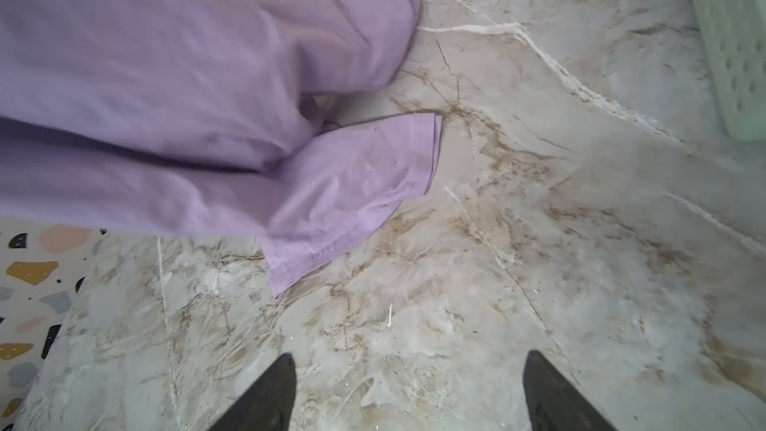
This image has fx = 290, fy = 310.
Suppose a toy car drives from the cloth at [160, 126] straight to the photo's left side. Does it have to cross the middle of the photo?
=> no
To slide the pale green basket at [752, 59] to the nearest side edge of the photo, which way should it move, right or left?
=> right
